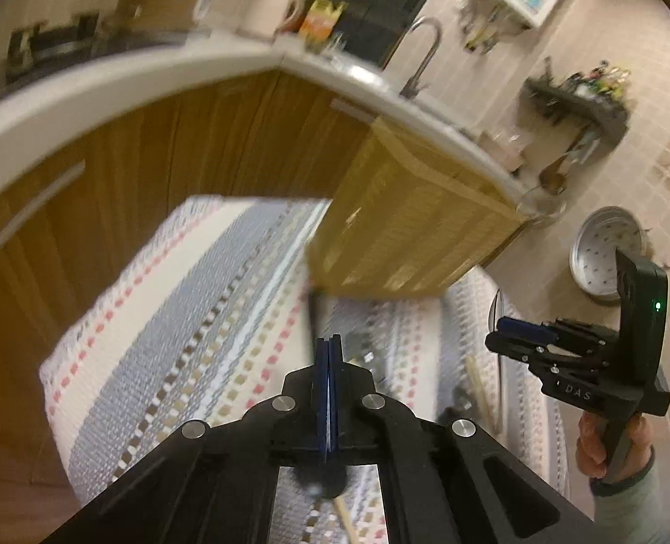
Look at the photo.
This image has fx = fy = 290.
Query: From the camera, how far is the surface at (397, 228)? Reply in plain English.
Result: That's 20.6 cm.
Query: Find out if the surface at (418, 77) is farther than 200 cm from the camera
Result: no
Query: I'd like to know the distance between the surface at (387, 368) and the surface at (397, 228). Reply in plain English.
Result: About 12.5 cm apart.
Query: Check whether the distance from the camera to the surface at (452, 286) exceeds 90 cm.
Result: no
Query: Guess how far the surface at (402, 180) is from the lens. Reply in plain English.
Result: It's roughly 18.2 cm from the lens.
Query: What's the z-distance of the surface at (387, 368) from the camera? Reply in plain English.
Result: About 24.6 cm.
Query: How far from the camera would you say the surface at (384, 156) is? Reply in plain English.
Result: Its depth is about 19.5 cm.
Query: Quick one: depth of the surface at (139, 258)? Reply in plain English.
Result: About 20.0 cm from the camera.
